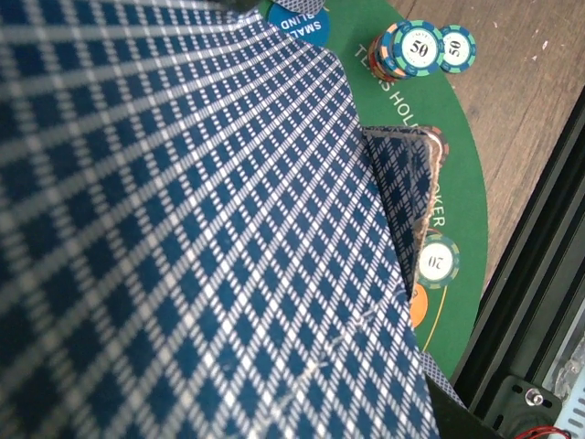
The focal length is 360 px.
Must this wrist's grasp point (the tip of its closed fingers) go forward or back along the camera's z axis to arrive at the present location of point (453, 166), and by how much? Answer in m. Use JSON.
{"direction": "forward", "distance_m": 0.213}

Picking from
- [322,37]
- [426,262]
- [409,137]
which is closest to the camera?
[409,137]

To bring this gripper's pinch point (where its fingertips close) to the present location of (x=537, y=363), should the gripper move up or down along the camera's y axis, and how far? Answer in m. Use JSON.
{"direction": "down", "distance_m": 0.097}

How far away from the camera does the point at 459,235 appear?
0.312 meters

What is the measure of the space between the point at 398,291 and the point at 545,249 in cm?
33.8

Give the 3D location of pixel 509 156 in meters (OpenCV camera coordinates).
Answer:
(0.192, -0.059, 0.319)

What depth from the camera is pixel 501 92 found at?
0.315 meters

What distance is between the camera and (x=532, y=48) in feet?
1.041

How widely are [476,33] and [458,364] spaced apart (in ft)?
0.989

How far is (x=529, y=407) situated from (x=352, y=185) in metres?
0.370

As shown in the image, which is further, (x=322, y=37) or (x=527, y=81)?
(x=527, y=81)

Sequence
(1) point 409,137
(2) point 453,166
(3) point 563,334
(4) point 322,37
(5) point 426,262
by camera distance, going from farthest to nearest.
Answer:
1. (3) point 563,334
2. (2) point 453,166
3. (4) point 322,37
4. (5) point 426,262
5. (1) point 409,137

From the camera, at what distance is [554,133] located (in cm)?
32.5

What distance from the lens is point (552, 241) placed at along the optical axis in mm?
329

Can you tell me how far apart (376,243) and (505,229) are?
307mm

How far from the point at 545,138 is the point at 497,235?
0.327 ft

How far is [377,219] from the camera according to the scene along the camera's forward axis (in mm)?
71

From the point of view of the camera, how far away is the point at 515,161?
320 mm

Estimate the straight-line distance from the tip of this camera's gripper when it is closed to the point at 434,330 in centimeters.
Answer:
25.6

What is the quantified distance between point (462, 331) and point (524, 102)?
0.212 m

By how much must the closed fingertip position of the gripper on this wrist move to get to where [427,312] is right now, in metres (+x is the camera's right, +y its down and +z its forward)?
(0.113, 0.043, 0.215)

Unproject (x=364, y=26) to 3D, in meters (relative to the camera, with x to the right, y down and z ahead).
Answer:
(0.056, -0.160, 0.291)

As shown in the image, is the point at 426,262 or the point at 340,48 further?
the point at 340,48

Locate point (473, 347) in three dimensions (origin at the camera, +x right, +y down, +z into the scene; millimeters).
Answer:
(171, 121, 343)

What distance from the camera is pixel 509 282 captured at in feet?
1.120

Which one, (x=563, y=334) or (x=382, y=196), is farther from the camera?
(x=563, y=334)

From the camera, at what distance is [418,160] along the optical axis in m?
0.062
